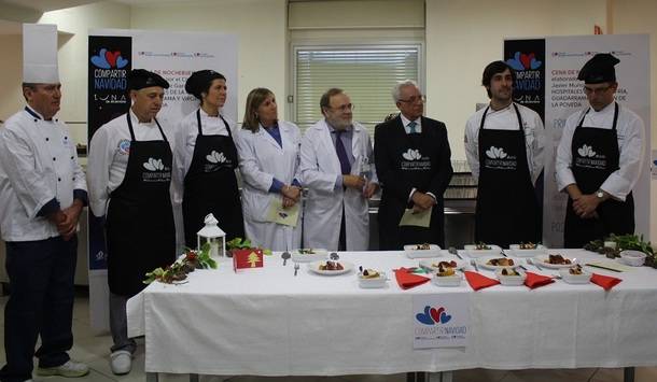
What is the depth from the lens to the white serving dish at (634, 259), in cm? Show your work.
Edges: (619, 254), (646, 258)
Real span across the line of sight ≈ 11.5 cm
Span in pixels = √((646 - 619)² + (258 - 254)²) = 27 px
Focal length ≈ 580 px
Depth = focal length × real span / span in pixels = 580 × 11.5 / 27 = 247.0 cm
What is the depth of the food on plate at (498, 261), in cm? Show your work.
Edges: (486, 263), (514, 263)
Real span across the line of sight ≈ 11.4 cm
Span in pixels = 514 - 486 = 28 px
Depth = focal length × real span / span in pixels = 580 × 11.4 / 28 = 236.1 cm
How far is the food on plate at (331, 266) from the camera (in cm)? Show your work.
Edges: (319, 266), (343, 266)
Real span across the line of sight ≈ 9.7 cm
Span in pixels = 343 - 319 = 24 px
Depth = focal length × real span / span in pixels = 580 × 9.7 / 24 = 234.4 cm
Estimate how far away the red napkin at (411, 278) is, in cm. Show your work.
Edges: (395, 278), (429, 278)
Real span across the line of sight ≈ 12.7 cm
Span in pixels = 429 - 395 = 34 px
Depth = focal length × real span / span in pixels = 580 × 12.7 / 34 = 216.6 cm
